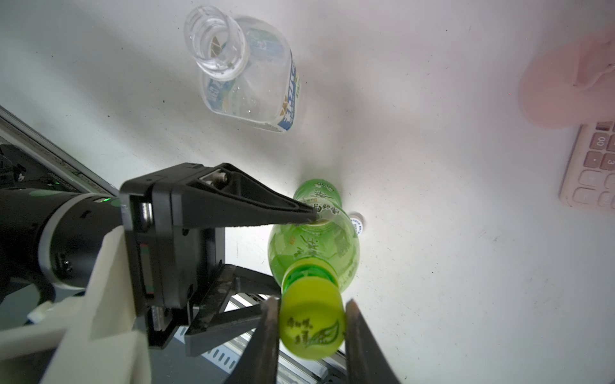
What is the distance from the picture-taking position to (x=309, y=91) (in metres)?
0.295

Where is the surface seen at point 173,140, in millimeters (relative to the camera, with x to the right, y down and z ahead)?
(-200, -69, 317)

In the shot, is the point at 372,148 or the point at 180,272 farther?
the point at 372,148

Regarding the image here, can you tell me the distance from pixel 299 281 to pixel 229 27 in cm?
12.3

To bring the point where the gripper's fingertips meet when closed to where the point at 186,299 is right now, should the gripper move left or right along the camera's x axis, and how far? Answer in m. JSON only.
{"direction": "left", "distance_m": 0.075}

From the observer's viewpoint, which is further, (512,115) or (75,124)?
(75,124)

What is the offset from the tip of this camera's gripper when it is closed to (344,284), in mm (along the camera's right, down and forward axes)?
(22, 6, 45)

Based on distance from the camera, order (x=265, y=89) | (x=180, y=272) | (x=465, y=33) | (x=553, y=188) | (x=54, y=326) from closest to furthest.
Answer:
1. (x=54, y=326)
2. (x=180, y=272)
3. (x=265, y=89)
4. (x=465, y=33)
5. (x=553, y=188)

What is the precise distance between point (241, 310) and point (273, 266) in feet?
0.118

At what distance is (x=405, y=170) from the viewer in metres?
0.302

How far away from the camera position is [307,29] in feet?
0.930

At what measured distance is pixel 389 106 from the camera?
29.1cm

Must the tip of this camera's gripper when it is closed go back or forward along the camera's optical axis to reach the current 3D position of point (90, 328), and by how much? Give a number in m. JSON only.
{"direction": "back", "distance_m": 0.023}

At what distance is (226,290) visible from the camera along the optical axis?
0.162 m

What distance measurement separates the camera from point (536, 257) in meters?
0.309

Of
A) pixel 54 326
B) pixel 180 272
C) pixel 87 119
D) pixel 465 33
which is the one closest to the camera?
pixel 54 326

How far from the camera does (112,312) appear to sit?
0.300 ft

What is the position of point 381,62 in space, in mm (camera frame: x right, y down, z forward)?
(95, -158, 283)

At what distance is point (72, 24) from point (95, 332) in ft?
1.421

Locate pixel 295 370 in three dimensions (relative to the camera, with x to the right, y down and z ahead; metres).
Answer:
(-0.025, 0.281, 0.361)

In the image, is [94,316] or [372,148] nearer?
[94,316]

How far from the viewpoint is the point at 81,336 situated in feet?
0.228

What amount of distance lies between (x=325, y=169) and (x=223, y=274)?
18.7 cm

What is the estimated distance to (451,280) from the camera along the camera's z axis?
0.322 m

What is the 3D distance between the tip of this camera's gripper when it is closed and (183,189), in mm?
84

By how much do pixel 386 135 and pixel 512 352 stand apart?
1.223ft

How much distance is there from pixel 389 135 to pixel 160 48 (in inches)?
13.27
